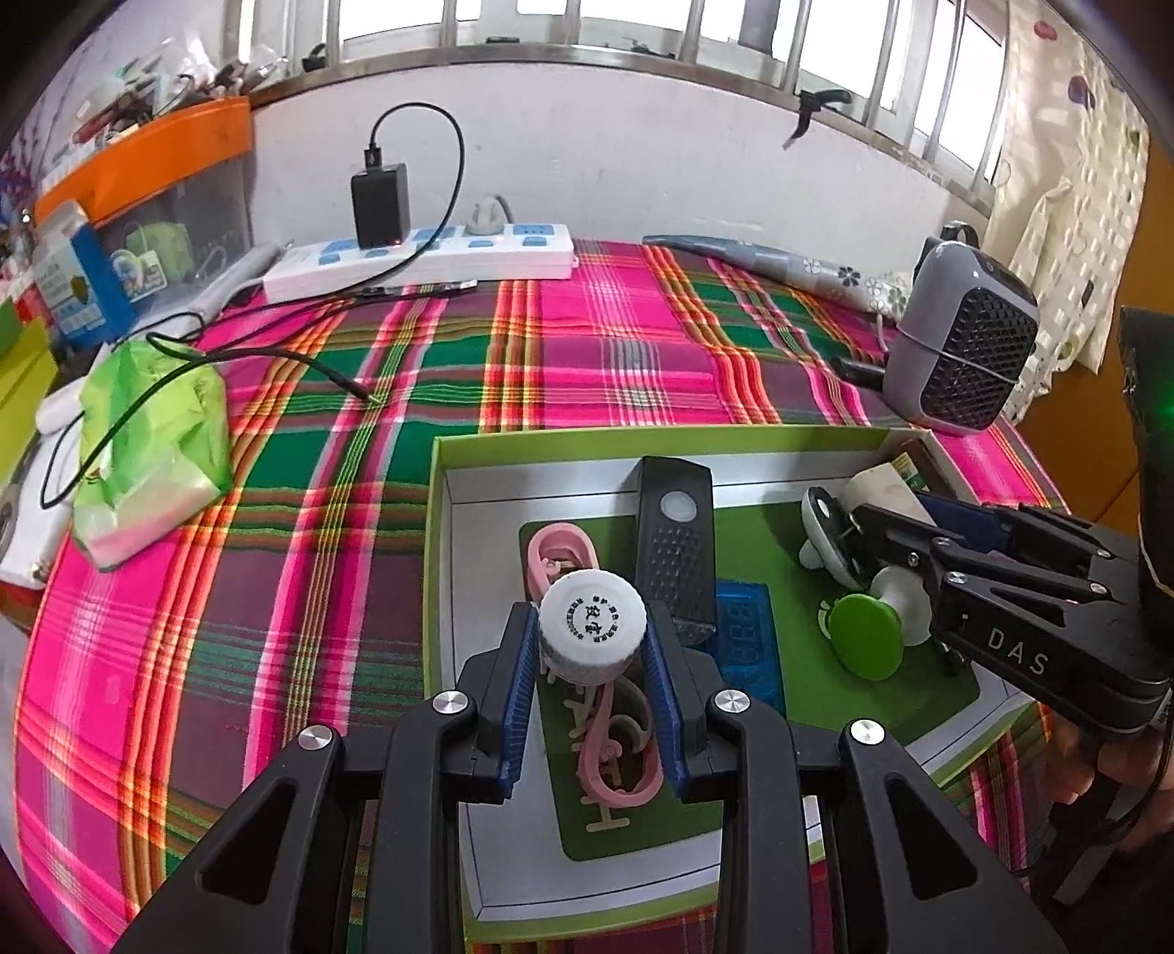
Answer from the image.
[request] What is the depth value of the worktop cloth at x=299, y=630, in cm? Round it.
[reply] Approx. 13 centimetres
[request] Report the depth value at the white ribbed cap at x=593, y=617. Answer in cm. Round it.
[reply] Approx. 11 centimetres
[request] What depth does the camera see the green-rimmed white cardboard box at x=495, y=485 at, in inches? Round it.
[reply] Approx. 6 inches
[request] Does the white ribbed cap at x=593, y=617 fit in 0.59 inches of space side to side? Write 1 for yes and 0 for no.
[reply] 0
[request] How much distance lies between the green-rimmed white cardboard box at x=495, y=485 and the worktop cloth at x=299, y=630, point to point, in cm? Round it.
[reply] Approx. 9 centimetres
